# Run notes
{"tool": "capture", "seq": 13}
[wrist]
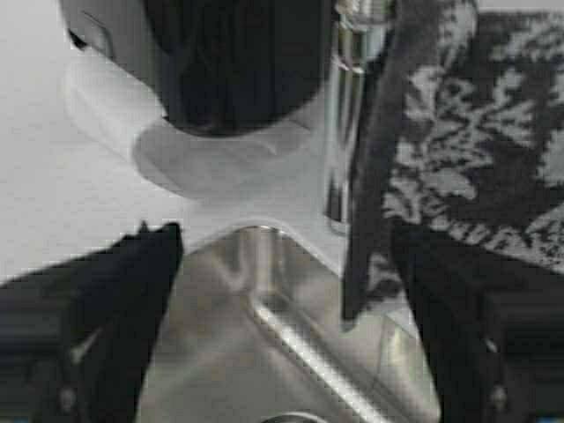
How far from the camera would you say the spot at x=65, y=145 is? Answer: 61.4 centimeters
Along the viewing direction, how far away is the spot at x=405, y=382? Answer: 40.0 centimeters
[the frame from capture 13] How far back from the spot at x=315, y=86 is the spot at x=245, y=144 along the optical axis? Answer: 10.1 centimeters
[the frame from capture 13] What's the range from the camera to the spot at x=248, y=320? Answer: 54.4 centimeters
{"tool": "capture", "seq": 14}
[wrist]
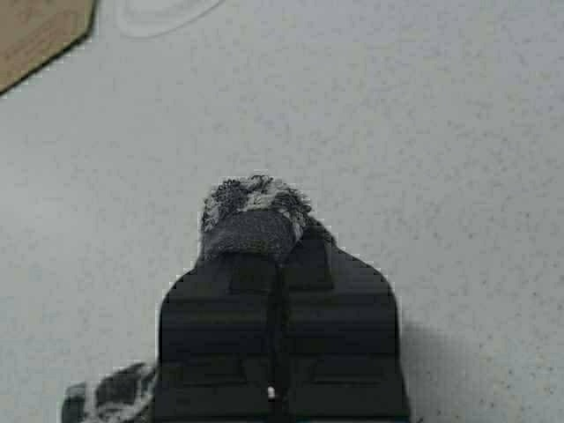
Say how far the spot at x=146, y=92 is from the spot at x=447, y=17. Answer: 25.7 centimeters
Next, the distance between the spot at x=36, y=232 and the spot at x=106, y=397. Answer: 18.3 centimeters
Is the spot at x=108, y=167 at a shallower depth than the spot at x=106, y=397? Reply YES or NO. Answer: NO
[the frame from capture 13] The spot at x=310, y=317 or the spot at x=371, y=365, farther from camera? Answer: the spot at x=310, y=317
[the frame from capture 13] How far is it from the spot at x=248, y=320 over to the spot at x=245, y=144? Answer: 18.4 centimeters
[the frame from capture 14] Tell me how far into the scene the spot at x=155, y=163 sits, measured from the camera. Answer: 40.7 centimeters
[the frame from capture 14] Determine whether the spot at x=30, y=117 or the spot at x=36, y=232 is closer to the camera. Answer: the spot at x=36, y=232
